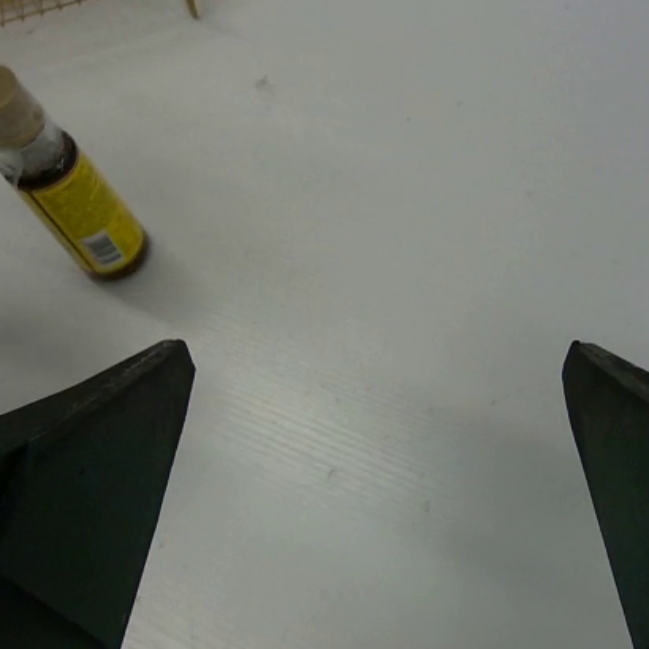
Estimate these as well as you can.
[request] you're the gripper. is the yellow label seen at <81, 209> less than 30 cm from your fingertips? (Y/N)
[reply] Y
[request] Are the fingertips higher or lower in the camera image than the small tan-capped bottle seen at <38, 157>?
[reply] lower
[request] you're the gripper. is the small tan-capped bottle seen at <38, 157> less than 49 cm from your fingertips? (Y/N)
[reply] Y
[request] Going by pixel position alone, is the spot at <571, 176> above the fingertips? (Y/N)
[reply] Y
